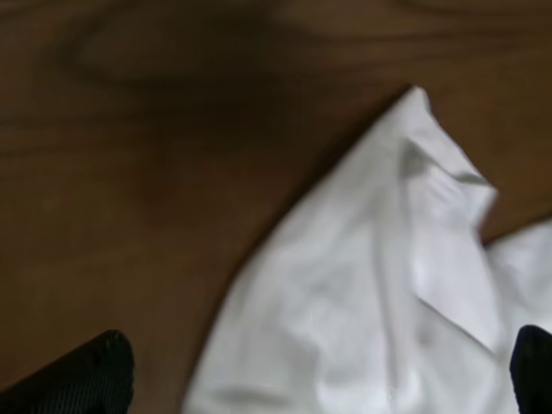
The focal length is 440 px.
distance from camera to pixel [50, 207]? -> The depth is 24.2 centimeters.
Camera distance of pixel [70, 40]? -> It's roughly 25.5 centimeters from the lens.
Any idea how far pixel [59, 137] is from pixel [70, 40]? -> My estimate is 5.7 centimeters.
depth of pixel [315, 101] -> Around 25.6 centimeters.
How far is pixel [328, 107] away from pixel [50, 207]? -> Around 16.3 centimeters.
